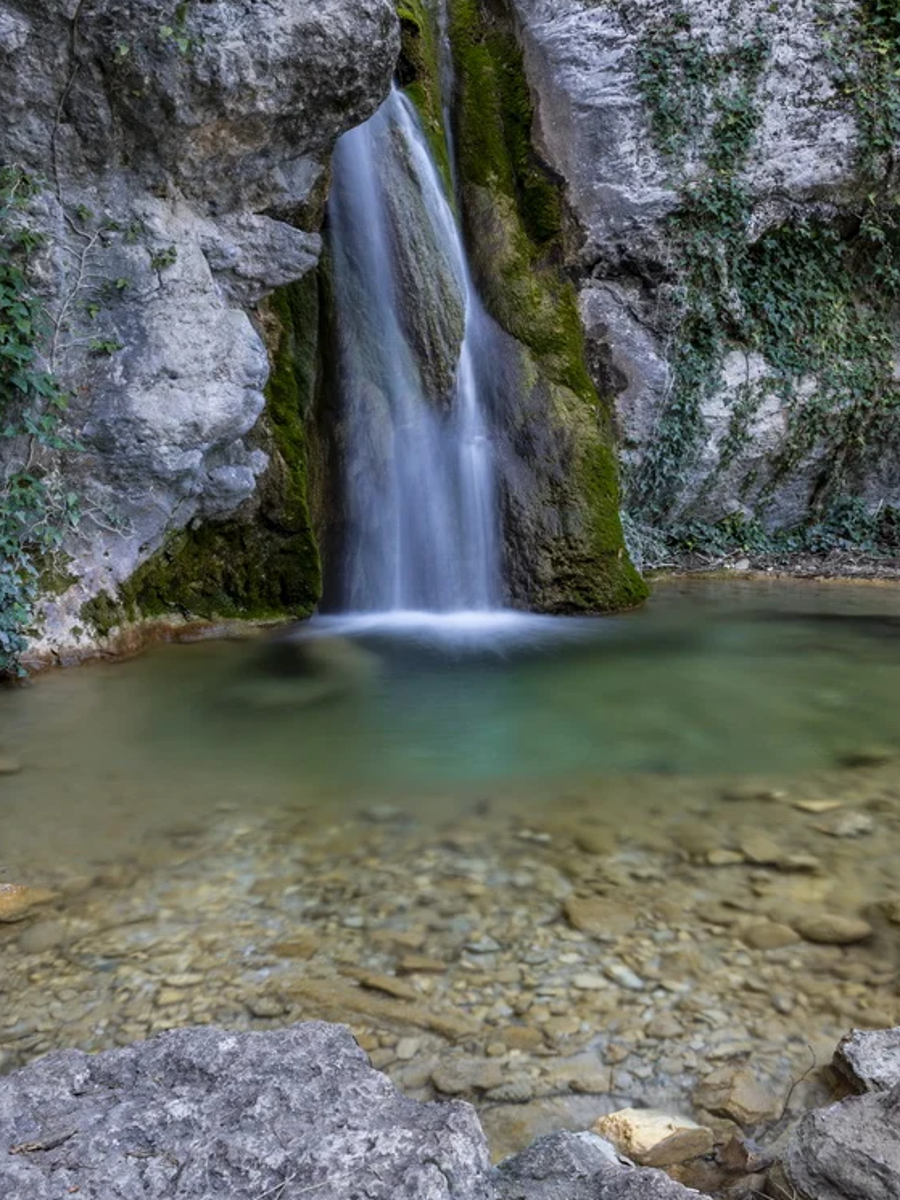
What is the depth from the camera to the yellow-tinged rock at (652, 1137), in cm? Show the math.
Edges: (593, 1123), (710, 1152)
Real span across the view: about 26.9 cm
Apparent span = sqrt((710 - 593)^2 + (1152 - 1123)^2) = 121 px
Focal length: about 950 px
Distance from the camera = focal length * real span / apparent span = 950 * 26.9 / 121 = 211.2 cm
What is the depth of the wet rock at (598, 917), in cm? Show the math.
Edges: (561, 907), (635, 926)
Real span across the view: about 24.9 cm
Apparent span = sqrt((635 - 561)^2 + (926 - 907)^2) = 76 px
Distance from the camera = focal length * real span / apparent span = 950 * 24.9 / 76 = 311.2 cm
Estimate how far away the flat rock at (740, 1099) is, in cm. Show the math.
Edges: (696, 1084), (777, 1115)
Real span across the view: about 21.0 cm
Apparent span = sqrt((777 - 696)^2 + (1115 - 1084)^2) = 87 px
Distance from the camera = focal length * real span / apparent span = 950 * 21.0 / 87 = 229.3 cm
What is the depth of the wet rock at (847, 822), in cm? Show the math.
Edges: (820, 825), (874, 825)
Real span across the view: about 22.2 cm
Apparent span = 874 - 820 = 54 px
Distance from the camera = focal length * real span / apparent span = 950 * 22.2 / 54 = 390.6 cm
